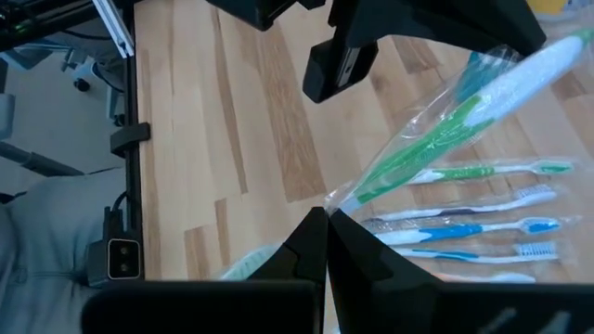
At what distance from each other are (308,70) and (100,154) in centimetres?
153.7

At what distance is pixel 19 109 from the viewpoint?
1.640 meters

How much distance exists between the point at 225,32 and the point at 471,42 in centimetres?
39.1

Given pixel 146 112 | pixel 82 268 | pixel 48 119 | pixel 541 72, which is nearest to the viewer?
pixel 541 72

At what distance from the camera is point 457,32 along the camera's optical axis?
133 mm

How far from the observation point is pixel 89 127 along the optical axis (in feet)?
4.843

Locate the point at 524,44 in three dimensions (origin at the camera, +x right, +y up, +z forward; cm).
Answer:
(9.1, 4.9, 12.0)

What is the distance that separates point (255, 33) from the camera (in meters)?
0.434

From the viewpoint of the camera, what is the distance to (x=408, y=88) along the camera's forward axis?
35.8 cm

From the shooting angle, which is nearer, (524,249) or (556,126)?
(524,249)

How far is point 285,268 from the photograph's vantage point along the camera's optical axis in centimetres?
6.4

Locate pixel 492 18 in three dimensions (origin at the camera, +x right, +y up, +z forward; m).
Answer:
(0.079, 0.061, 0.121)

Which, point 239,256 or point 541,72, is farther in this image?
point 239,256

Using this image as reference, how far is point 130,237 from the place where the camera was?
0.351m

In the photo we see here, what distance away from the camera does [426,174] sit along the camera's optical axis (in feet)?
1.048

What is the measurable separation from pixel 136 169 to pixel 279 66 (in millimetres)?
236

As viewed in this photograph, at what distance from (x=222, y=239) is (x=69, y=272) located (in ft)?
1.558
